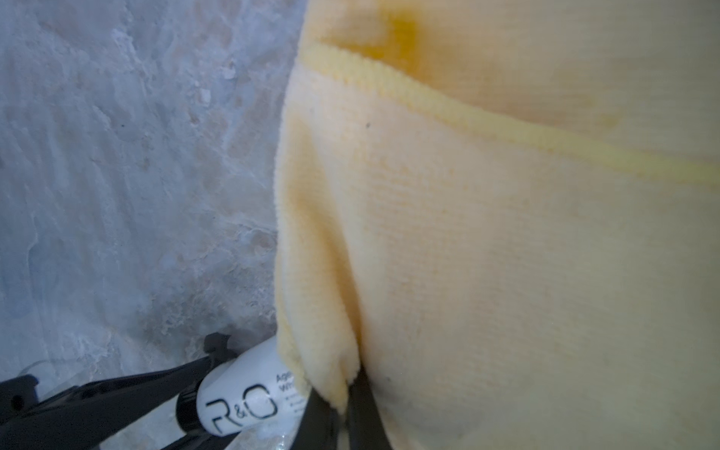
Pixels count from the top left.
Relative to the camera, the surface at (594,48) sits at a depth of 6.5 cm.
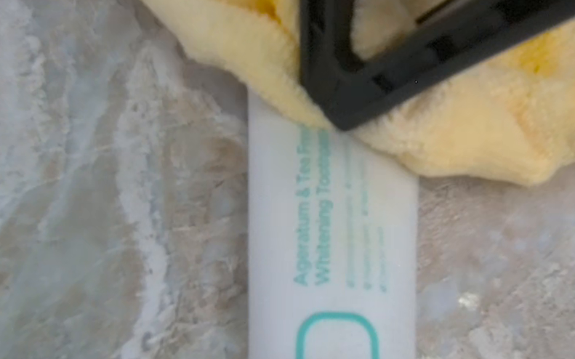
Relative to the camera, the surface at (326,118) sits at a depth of 10.6 cm.
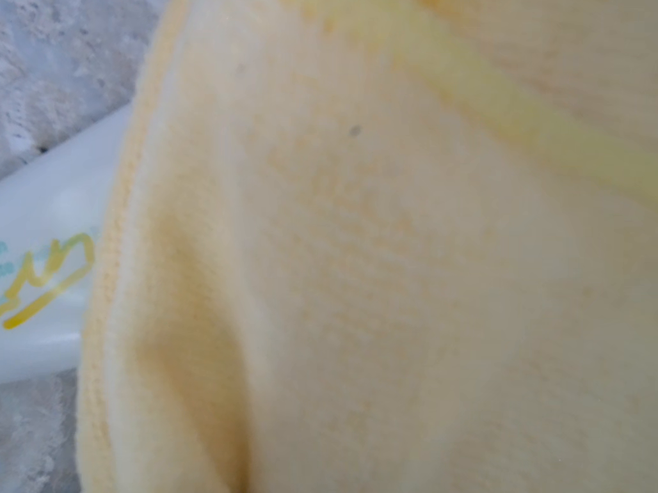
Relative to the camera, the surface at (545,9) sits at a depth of 7.9 cm.
